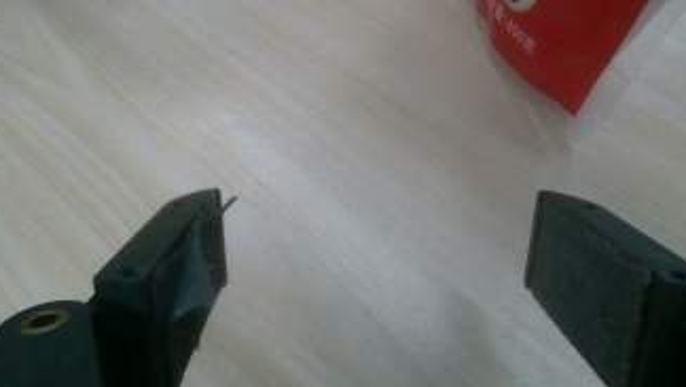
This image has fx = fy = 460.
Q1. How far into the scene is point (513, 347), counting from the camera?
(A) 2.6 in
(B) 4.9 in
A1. (B) 4.9 in

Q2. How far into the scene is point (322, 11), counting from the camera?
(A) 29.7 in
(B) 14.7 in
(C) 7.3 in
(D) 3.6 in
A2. (C) 7.3 in

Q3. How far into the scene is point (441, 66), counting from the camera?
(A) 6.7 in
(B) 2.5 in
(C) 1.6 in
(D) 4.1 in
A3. (A) 6.7 in

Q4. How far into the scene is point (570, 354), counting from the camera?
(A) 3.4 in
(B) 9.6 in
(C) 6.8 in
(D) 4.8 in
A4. (D) 4.8 in

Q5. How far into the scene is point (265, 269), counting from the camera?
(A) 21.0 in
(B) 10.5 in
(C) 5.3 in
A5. (C) 5.3 in

